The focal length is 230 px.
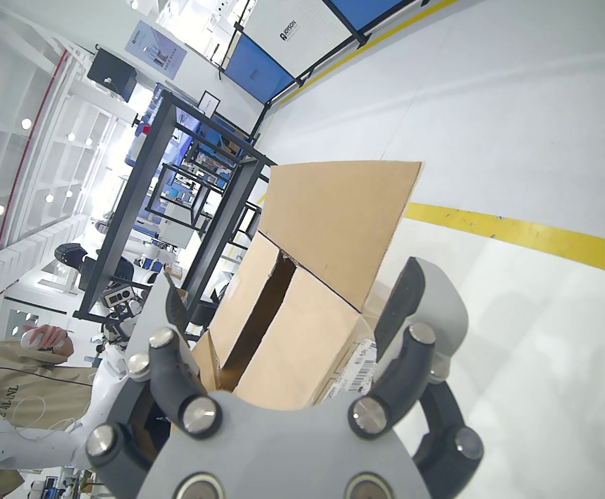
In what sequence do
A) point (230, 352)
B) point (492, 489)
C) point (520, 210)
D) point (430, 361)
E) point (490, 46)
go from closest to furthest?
point (430, 361)
point (492, 489)
point (230, 352)
point (520, 210)
point (490, 46)

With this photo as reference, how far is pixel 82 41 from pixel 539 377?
4.482 metres

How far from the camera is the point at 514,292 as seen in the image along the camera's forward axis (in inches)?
8.78

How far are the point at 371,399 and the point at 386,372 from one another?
0.012 meters

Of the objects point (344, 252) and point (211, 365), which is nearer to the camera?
point (344, 252)

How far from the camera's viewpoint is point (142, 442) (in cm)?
6.5

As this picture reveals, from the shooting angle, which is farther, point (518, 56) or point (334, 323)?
point (518, 56)

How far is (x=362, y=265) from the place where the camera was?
190 millimetres

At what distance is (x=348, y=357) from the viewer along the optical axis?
196 millimetres

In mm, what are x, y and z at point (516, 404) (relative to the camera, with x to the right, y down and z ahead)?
(203, 141, 194)

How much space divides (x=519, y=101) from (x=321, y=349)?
4.298 feet

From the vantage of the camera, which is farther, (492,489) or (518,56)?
(518,56)

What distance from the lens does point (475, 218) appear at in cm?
81.5

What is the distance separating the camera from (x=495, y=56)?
0.991 m

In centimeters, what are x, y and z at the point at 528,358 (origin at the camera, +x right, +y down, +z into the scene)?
(21.7, 10.0, 19.8)

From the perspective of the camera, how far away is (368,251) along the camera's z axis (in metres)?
0.186

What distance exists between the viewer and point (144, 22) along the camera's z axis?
8.099 feet

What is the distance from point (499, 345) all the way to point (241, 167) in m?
1.089

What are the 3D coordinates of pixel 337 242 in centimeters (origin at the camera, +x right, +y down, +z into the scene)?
(3.9, -0.7, 22.2)

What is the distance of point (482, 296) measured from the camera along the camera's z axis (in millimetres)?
245

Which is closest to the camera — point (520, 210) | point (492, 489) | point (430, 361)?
point (430, 361)

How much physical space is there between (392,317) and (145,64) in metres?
4.042

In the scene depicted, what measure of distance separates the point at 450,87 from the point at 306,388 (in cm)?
160.7
